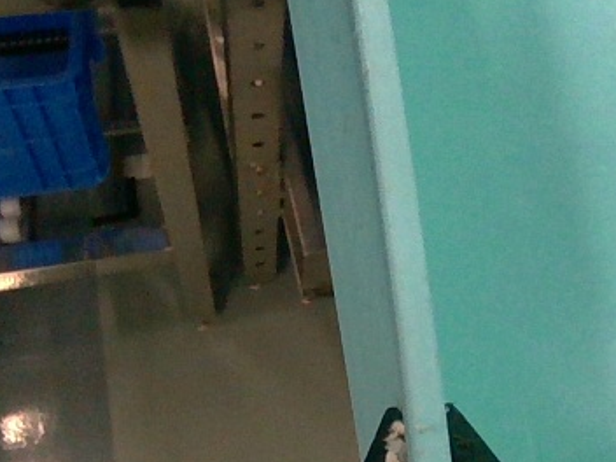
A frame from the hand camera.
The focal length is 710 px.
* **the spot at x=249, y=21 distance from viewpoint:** 24.2 inches
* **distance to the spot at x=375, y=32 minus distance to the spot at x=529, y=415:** -4.1 inches
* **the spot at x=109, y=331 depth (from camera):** 42.1 inches
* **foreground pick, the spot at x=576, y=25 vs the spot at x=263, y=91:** the spot at x=576, y=25
